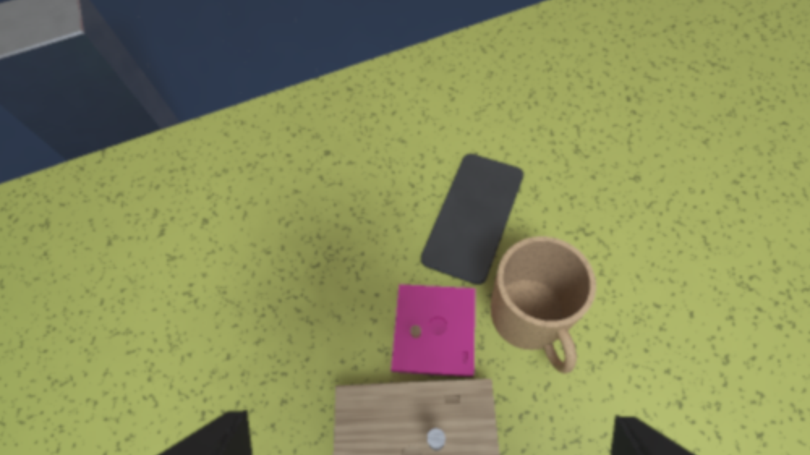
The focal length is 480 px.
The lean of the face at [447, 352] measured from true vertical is 90 deg.
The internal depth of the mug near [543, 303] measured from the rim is 9.0cm.
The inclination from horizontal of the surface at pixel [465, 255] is 0 deg.
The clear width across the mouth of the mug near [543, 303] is 7.3cm.
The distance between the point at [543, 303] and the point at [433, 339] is 12.0cm.
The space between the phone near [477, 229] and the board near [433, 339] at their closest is 0.7cm.
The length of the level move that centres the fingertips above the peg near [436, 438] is 1.6cm.
